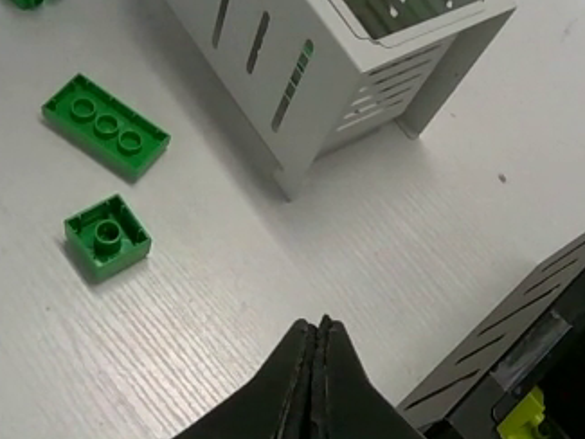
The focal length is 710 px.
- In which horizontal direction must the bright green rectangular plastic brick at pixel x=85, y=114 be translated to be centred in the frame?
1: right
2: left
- 1
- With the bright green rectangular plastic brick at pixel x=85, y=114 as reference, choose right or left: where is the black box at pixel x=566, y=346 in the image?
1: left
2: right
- 2
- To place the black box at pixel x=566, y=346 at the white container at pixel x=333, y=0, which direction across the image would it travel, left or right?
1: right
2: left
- 2
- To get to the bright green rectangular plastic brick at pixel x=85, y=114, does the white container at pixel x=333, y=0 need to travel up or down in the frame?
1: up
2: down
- 2
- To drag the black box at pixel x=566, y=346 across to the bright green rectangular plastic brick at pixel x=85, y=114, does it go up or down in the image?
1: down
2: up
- 2
